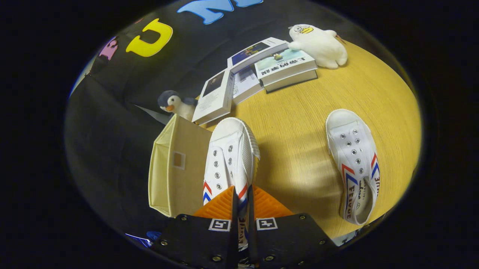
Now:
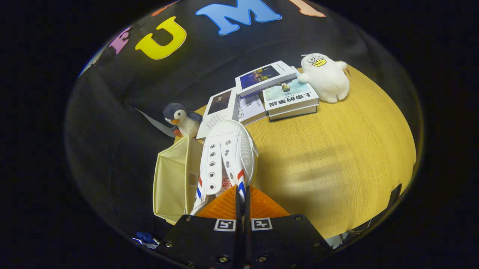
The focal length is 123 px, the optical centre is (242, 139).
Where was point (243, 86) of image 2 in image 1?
[234, 63]
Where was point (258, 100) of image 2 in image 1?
[252, 74]
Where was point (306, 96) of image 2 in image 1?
[301, 60]
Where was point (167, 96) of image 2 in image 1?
[164, 89]
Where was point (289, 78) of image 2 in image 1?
[281, 49]
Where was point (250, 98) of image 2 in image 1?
[245, 75]
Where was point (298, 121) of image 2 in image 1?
[299, 89]
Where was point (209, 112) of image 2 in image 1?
[204, 94]
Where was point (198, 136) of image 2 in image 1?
[193, 119]
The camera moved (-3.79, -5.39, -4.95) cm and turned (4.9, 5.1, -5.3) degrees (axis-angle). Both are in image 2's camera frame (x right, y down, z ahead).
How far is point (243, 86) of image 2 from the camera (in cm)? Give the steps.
Same point in image 1: (234, 63)
Lens distortion: too large to triangulate
Estimated depth ≈ 44.0 cm
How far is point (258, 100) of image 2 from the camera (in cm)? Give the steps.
Same point in image 1: (252, 74)
Lens distortion: too large to triangulate
Estimated depth ≈ 46.4 cm
